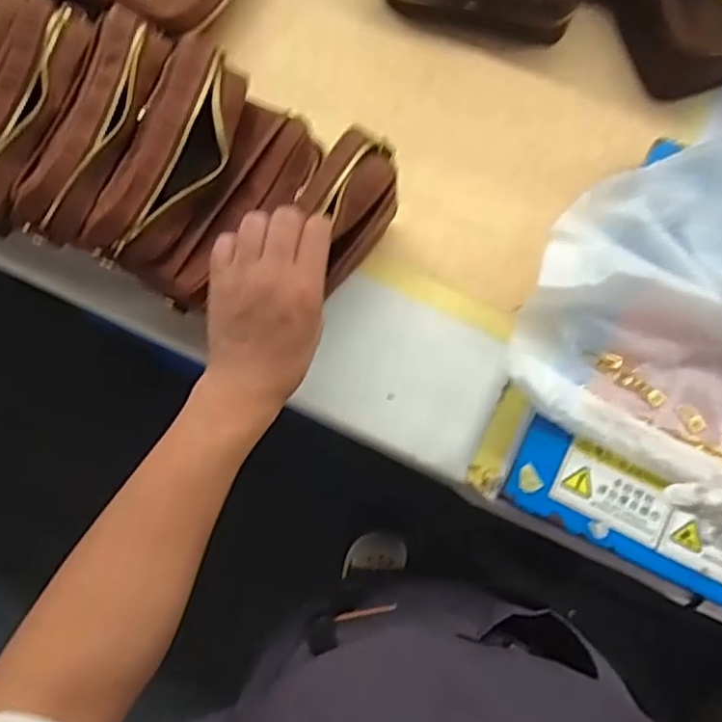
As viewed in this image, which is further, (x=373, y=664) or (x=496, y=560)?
(x=496, y=560)

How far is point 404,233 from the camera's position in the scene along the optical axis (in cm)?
61.0

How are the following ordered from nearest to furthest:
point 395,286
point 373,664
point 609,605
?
point 373,664 < point 395,286 < point 609,605

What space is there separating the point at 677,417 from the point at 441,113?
13.84 inches

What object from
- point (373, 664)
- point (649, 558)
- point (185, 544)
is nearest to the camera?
point (373, 664)

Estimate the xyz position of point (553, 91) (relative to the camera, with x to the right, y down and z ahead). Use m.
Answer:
(0.185, -0.259, 0.638)

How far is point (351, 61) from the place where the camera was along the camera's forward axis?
64.9cm

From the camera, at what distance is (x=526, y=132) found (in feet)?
2.073

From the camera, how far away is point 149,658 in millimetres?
391

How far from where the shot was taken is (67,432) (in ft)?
5.670

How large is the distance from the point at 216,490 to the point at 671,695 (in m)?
0.955

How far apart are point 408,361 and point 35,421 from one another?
1.397 meters

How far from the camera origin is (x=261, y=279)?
17.15 inches

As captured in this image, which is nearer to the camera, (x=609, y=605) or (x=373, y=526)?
(x=609, y=605)

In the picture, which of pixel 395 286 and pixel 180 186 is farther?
pixel 395 286

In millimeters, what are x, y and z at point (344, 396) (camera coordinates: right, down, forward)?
(-14, 31, 580)

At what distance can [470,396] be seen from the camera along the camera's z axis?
0.585m

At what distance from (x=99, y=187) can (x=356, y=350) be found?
9.75 inches

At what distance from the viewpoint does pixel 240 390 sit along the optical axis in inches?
16.73

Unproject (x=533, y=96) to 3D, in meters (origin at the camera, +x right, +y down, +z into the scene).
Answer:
(0.166, -0.254, 0.640)

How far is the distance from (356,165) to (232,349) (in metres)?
0.173

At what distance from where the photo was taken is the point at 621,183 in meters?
0.566

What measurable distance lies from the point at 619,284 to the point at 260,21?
416 mm
